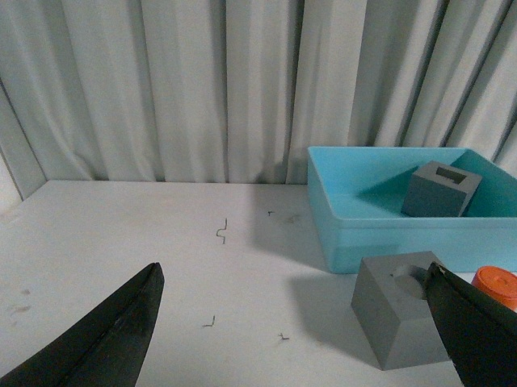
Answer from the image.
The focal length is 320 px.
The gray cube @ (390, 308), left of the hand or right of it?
Right for the gray cube @ (390, 308).
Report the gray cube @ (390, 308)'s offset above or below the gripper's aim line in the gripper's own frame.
Shift 7.1 in down.
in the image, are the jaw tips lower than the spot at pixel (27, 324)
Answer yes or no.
No.
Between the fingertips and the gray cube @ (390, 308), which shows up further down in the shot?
In the shot, the gray cube @ (390, 308) appears further down.
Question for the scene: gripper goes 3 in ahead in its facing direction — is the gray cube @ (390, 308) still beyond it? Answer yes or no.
Yes.
